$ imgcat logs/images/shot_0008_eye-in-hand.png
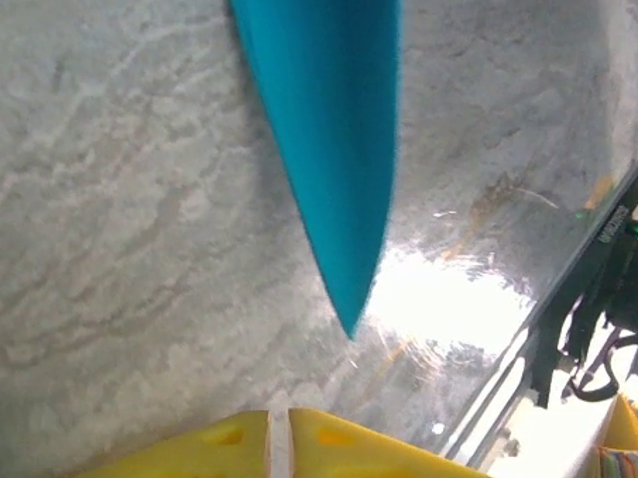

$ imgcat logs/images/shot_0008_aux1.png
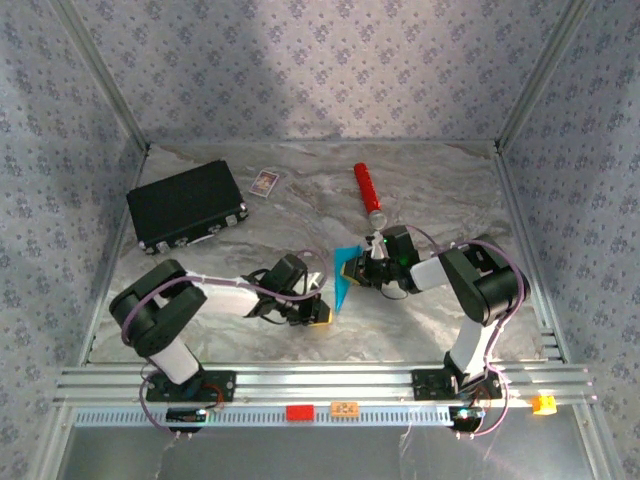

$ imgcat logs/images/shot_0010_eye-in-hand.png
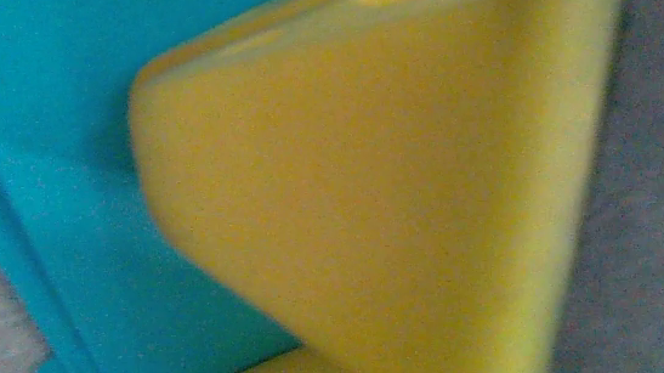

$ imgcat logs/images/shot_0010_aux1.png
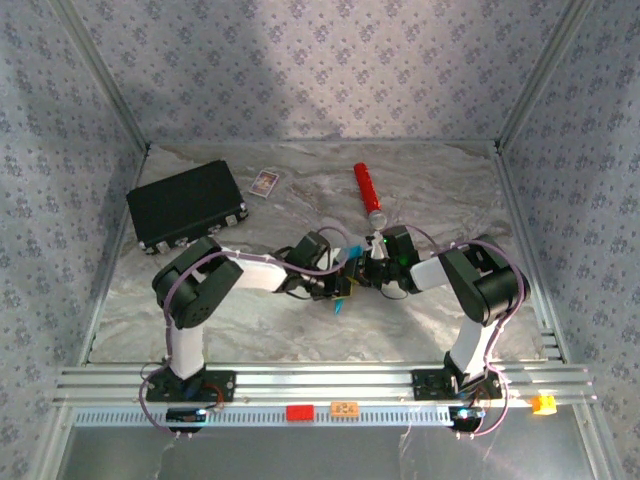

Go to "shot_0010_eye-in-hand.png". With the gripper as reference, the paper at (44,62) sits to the left.
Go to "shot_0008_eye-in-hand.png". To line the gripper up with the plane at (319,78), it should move 0.006 metres right and 0.056 metres up.
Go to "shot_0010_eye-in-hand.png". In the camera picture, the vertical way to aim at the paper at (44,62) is up.
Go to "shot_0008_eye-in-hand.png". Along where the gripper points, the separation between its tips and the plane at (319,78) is 0.019 metres.
